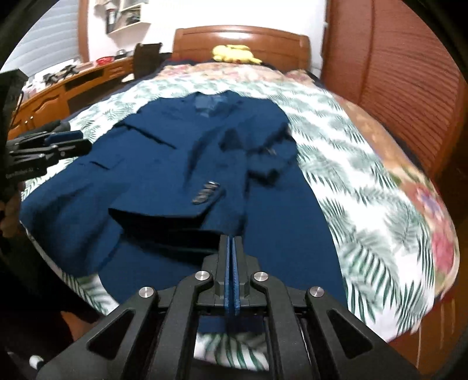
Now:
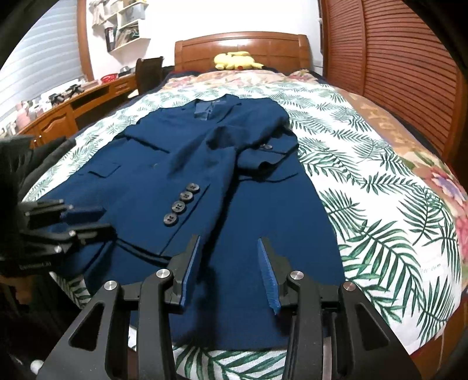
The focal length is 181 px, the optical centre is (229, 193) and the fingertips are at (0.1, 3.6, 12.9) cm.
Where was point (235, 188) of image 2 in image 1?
[248, 191]
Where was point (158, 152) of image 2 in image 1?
[164, 147]
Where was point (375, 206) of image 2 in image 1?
[364, 216]
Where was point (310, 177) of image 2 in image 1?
[310, 185]
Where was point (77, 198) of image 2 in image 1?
[81, 191]
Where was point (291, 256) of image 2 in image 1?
[294, 257]
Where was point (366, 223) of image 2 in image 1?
[355, 230]
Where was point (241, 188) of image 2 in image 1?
[252, 191]
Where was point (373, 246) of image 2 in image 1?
[360, 250]
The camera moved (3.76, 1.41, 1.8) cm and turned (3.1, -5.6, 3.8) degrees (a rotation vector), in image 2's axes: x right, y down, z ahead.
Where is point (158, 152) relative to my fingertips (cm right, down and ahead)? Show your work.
Same point in image 1: (164, 147)
Lens distortion: small
Without the rotation = (164, 147) rotated by (-3.1, 5.6, -3.8) degrees = (182, 162)
Disparity in x = 182 - 158 = 24 px
Pixels from centre = 182 - 229 = -47 px
Depth = (focal length * move right - pixels from centre * move ahead) / disparity = (181 * 3.76 - (-47) * 1.8) / 24 = (680.56 - (-84.6)) / 24 = 765.16 / 24 = 31.9 cm
Right of the camera: about -13.4 cm
Down from the camera: about -7.9 cm
Offset = (right, down, depth) - fingertips = (-13.4, -7.9, 31.9) - (0.1, 3.6, 12.9) = (-13.5, -11.5, 19.0) cm
Between the fingers? no
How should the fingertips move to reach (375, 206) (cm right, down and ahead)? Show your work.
Same point in image 1: (364, 216)
Lens distortion: large, but it has little effect on this depth
Without the rotation = (364, 216) rotated by (-3.1, 5.6, -3.8) degrees = (397, 218)
Disparity in x = 397 - 375 = 22 px
Pixels from centre = 397 - 229 = 168 px
Depth = (focal length * move right - pixels from centre * move ahead) / disparity = (181 * 3.76 - 168 * 1.8) / 22 = (680.56 - 302.4) / 22 = 378.16 / 22 = 17.2 cm
Right of the camera: about 18.5 cm
Down from the camera: about 1.6 cm
Offset = (right, down, depth) - fingertips = (18.5, 1.6, 17.2) - (0.1, 3.6, 12.9) = (18.4, -2.0, 4.3) cm
Between the fingers? no
